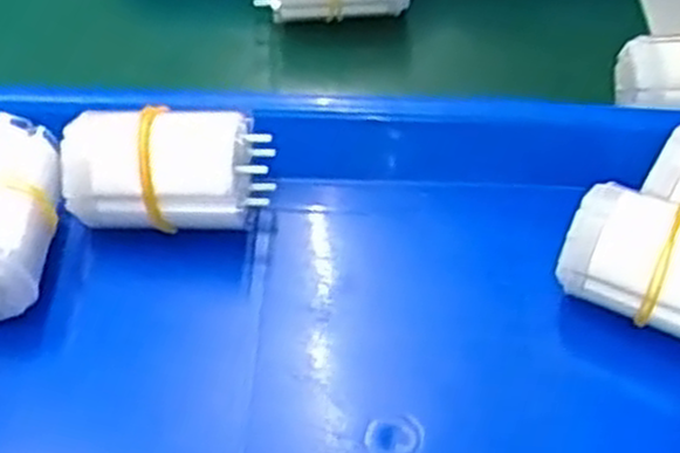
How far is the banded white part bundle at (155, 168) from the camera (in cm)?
30.8
